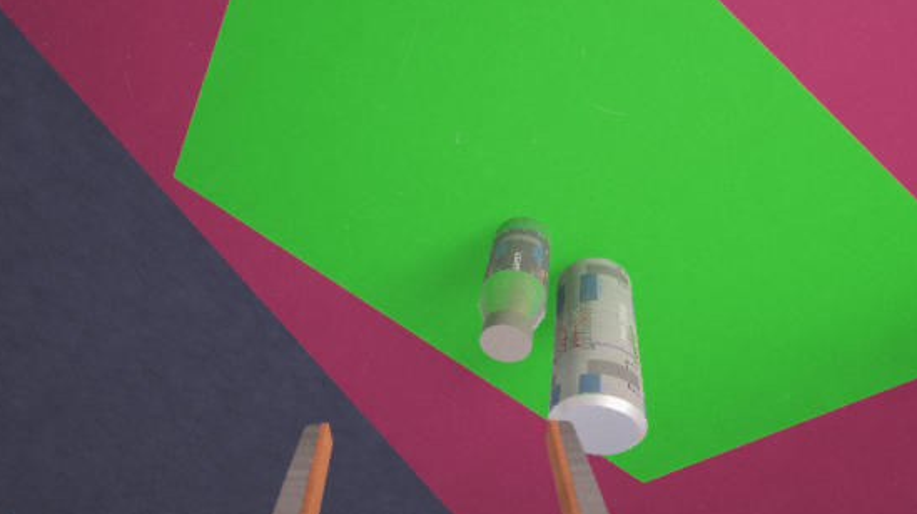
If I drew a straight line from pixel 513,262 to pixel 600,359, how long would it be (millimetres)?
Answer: 78
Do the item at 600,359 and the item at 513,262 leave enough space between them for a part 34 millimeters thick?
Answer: no
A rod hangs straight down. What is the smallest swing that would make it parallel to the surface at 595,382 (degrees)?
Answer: 0
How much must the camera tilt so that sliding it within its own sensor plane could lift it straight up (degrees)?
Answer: 53
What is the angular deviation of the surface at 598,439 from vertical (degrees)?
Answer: 90
